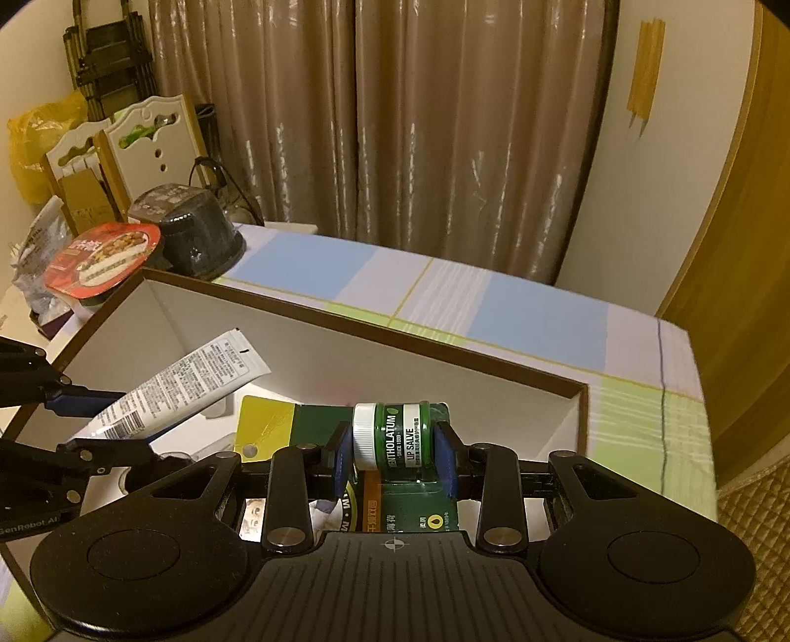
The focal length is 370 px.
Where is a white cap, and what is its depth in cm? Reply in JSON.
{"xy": [363, 422], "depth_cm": 13.9}
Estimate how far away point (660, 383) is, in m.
0.312
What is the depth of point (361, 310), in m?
0.384
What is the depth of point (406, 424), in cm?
13.7
